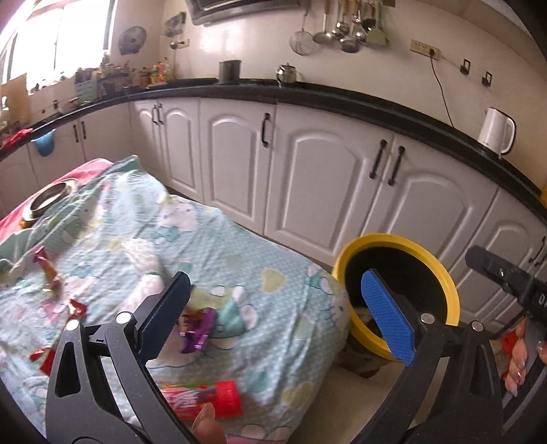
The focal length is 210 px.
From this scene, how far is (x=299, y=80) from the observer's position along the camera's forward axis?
3.474 ft

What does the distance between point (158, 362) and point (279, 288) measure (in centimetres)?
15.8

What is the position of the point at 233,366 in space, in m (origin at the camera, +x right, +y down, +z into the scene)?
(-0.036, 0.136, 0.155)

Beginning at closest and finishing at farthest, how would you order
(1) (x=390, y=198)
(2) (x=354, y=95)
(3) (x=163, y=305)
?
(3) (x=163, y=305)
(1) (x=390, y=198)
(2) (x=354, y=95)

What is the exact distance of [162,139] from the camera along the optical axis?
1.081 metres

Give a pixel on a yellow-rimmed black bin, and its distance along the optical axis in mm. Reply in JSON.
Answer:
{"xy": [441, 273], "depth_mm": 326}

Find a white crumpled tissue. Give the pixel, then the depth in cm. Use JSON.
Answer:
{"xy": [144, 260], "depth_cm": 20.2}

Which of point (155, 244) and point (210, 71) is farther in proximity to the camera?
point (210, 71)

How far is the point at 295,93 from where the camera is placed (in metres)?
0.580

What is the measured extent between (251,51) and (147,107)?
0.771 meters

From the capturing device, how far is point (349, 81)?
92.0cm

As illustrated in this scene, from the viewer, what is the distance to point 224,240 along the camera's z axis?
0.949 ft

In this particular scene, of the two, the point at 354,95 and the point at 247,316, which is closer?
the point at 247,316

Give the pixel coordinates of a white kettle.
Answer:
(496, 130)

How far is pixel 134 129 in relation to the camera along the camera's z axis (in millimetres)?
1216

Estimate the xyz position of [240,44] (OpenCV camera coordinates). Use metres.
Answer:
(-0.227, -1.192, 1.077)

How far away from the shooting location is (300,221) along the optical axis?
841 millimetres

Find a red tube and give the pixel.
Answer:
[209, 400]

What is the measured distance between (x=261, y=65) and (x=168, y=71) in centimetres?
89.5

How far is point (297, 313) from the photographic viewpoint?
20.7 cm

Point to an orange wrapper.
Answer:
(51, 273)

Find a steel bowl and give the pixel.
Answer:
[48, 198]

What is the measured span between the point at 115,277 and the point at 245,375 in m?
0.198
